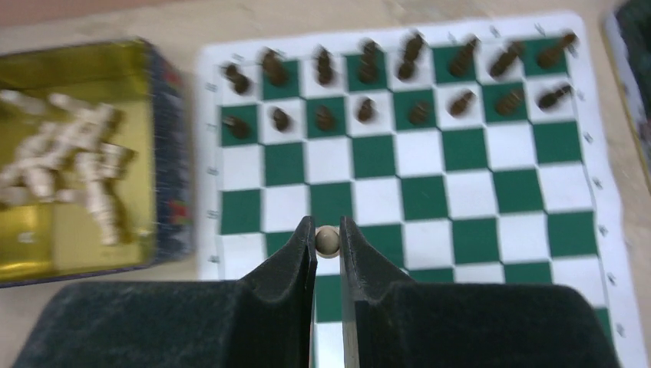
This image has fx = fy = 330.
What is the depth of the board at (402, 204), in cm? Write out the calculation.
Physical size ≈ 33.5 cm
Endpoints: (197, 220), (615, 188)
Apparent size = √((615 − 197)² + (220 − 188)²) = 419 px
Distance from the camera = focal length × physical size / apparent size = 330 × 33.5 / 419 = 26.4 cm
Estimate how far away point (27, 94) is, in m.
0.292
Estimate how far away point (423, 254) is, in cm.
26.1
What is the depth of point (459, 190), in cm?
26.5
